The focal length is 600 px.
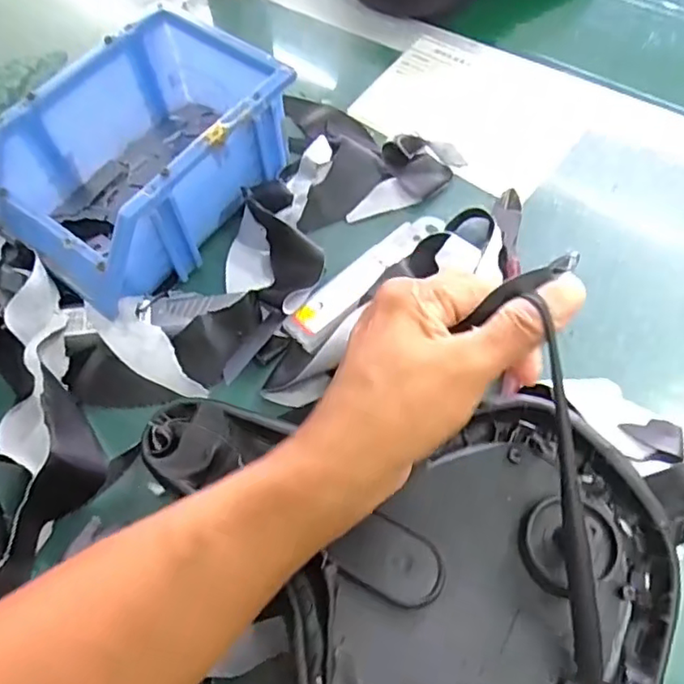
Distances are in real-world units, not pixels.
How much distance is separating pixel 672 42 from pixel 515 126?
0.19 meters

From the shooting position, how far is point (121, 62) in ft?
1.30

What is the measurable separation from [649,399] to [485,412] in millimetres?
128

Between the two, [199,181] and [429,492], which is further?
[199,181]

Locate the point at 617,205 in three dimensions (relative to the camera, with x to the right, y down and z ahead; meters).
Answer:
(0.186, -0.092, 0.411)

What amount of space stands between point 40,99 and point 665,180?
0.41 meters

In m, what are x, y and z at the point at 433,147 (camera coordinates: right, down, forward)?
(0.064, -0.134, 0.419)

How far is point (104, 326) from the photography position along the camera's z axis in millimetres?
358

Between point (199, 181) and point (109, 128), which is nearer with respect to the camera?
point (199, 181)

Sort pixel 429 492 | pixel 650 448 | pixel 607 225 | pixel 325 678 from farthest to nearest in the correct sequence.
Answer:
pixel 607 225 → pixel 650 448 → pixel 429 492 → pixel 325 678

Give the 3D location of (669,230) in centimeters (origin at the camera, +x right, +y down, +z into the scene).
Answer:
(21.8, -7.4, 40.5)

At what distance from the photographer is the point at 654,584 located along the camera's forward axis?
0.844 feet

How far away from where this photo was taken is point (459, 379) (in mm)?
216

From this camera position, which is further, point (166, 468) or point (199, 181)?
point (199, 181)

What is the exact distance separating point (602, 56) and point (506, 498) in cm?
45.5

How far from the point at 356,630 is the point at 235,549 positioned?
0.238 feet

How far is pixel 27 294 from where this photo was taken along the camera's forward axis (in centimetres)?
34.7

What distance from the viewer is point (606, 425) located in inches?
12.86

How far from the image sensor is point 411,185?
411mm

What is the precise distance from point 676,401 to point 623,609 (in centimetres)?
13.4

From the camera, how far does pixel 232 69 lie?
405 millimetres

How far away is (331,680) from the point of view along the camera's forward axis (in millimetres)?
230

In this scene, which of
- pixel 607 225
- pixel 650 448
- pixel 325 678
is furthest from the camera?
pixel 607 225
